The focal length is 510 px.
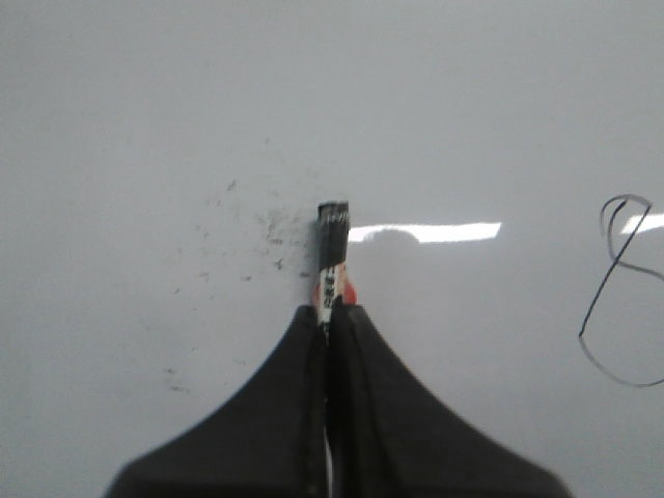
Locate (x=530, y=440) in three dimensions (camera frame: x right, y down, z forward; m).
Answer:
(0.138, 0.149, 0.357)

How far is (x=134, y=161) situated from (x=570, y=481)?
37.5 centimetres

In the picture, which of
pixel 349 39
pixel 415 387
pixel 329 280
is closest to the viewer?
pixel 415 387

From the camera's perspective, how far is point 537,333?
365mm

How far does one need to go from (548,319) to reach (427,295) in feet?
0.287

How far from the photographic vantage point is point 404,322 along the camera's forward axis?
0.363 meters

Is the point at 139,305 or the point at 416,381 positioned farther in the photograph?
the point at 139,305

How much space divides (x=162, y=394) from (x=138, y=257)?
9.4 centimetres

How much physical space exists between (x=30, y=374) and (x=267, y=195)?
0.198 meters

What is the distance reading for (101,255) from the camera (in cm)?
35.0

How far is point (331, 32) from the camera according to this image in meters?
0.370

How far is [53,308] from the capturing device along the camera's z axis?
0.347 meters

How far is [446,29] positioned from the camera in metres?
0.375

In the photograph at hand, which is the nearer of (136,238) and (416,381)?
(416,381)

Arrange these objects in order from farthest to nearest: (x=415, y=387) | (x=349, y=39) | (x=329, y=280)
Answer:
(x=349, y=39) → (x=329, y=280) → (x=415, y=387)

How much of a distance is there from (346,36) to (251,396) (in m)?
0.334

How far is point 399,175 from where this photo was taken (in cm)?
36.6

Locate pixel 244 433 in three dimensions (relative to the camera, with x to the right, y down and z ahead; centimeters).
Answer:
(-1.2, 2.7, 6.8)

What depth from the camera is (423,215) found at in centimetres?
36.6

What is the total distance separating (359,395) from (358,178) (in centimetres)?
28.6

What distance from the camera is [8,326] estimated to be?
346 millimetres

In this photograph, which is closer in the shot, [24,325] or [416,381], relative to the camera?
[416,381]

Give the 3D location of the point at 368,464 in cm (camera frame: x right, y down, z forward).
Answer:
(0.5, 3.1, 6.8)
